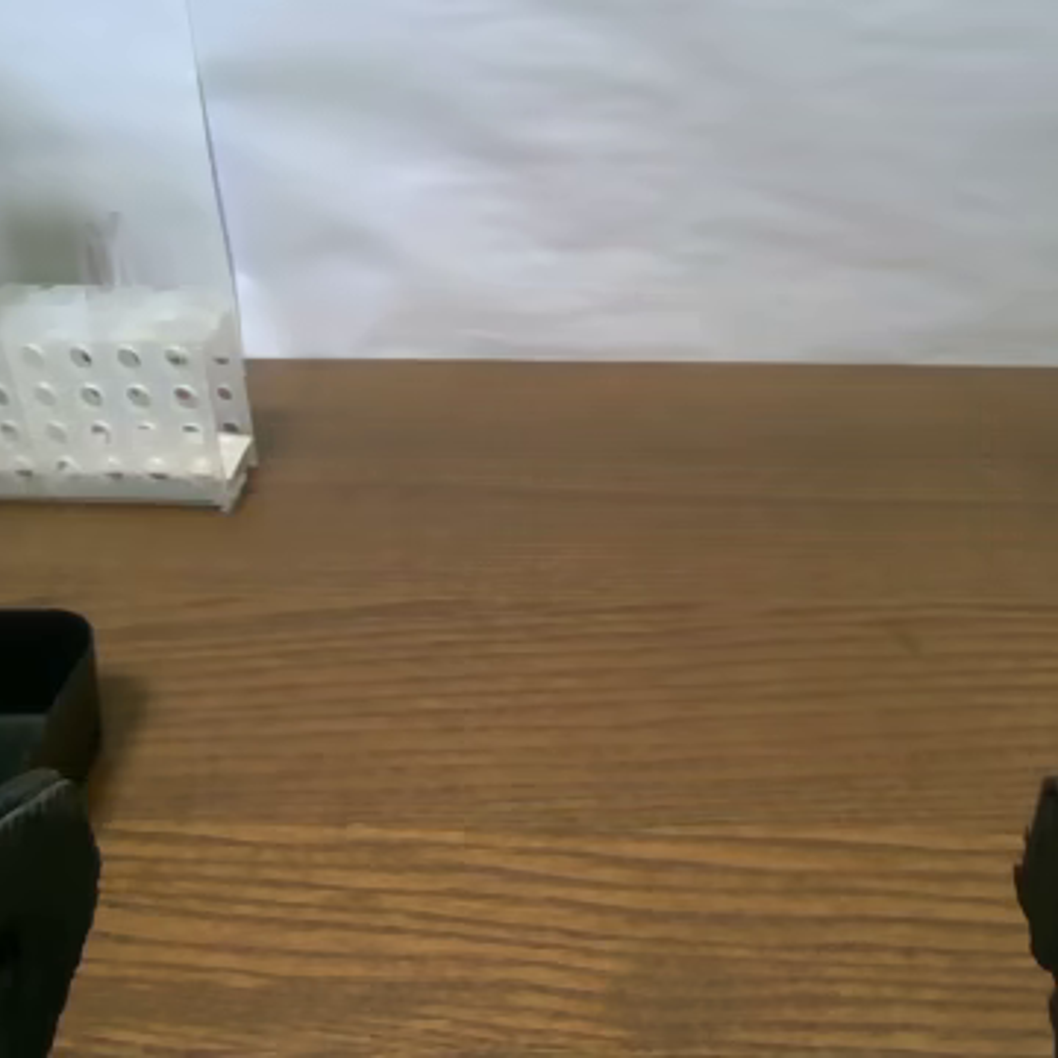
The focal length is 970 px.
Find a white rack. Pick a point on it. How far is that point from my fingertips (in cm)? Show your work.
Where the fingertips would meet: pixel (556, 834), depth ≈ 9.9 cm
White rack: pixel (19, 392), depth ≈ 44.3 cm
Ahead = object depth - fingertip depth = 44.3 - 9.9 = 34.4 cm
Right of the fingertips ≈ -24.8 cm
Down from the fingertips ≈ -9.8 cm
Total distance = √(ahead² + right² + down²) = √(34.4² + (-24.8)² + (-9.8)²) = 43.5 cm
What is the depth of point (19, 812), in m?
0.09
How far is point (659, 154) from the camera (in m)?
0.56
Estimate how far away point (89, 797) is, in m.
0.32
